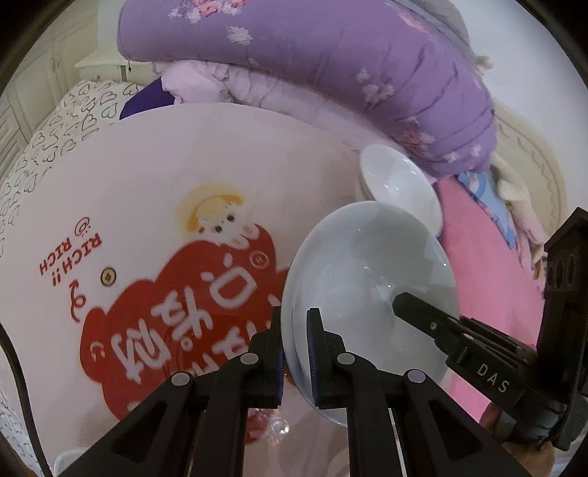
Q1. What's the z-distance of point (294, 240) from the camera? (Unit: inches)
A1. Estimated at 10.1 inches.

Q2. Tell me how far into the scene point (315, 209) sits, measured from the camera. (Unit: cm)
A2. Its depth is about 28.1 centimetres.

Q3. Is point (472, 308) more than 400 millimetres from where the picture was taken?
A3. yes

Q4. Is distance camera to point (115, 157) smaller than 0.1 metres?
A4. no

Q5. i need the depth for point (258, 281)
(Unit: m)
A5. 0.229 metres.

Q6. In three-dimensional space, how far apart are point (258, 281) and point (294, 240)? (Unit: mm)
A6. Roughly 62 millimetres.

